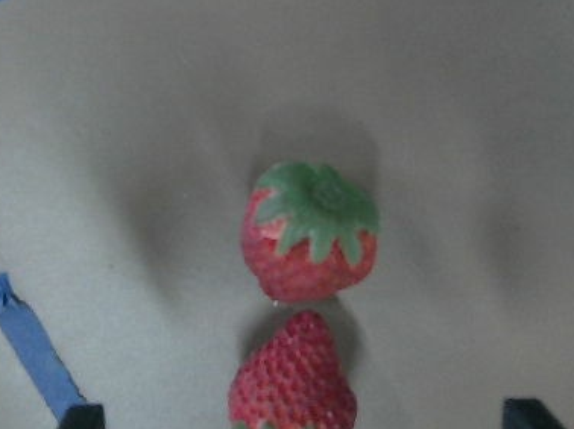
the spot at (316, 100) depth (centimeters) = 17.4
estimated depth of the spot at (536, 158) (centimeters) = 18.3
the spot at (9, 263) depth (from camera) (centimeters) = 17.7
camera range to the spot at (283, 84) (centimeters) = 17.2
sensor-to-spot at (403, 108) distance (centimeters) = 17.6
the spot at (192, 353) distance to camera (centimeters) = 18.8
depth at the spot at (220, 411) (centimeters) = 19.3
